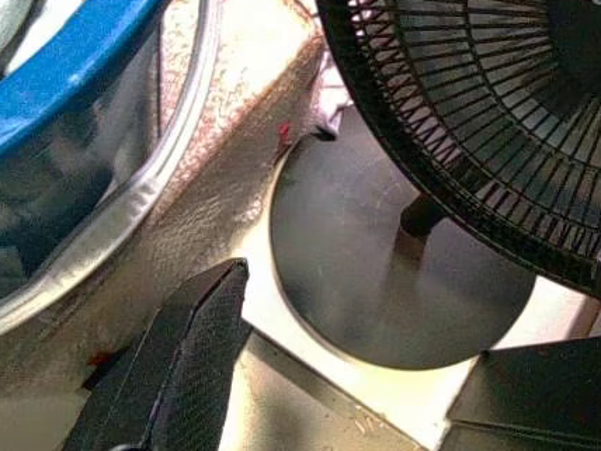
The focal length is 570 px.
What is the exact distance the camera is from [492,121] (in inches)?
11.05

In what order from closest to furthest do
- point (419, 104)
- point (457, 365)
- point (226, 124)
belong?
point (419, 104) < point (226, 124) < point (457, 365)

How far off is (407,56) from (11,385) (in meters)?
0.34

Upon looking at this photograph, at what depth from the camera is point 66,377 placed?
0.52 meters

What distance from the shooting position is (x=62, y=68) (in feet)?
0.43

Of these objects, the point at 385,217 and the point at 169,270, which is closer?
the point at 169,270

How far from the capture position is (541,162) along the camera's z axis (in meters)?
0.28

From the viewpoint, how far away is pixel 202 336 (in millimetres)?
91

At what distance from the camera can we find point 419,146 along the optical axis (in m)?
0.32

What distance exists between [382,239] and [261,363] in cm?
20.3

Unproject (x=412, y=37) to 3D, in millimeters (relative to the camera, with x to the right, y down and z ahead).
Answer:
(56, -94, 278)

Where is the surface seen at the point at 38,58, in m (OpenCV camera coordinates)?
(-0.058, -0.037, 0.132)

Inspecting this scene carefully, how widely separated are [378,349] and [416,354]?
44 millimetres

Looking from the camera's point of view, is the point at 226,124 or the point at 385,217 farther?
the point at 385,217

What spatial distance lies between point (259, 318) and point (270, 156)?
179 mm

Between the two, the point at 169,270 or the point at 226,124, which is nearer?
the point at 226,124

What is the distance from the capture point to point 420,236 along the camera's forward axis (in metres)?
0.67

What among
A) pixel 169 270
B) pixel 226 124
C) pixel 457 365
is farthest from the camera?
pixel 457 365

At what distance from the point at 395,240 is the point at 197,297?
1.925 feet

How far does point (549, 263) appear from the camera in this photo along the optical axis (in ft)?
0.99

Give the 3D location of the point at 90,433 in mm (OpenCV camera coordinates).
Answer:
(-25, 25, 73)

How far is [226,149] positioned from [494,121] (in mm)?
228

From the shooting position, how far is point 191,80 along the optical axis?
247 millimetres
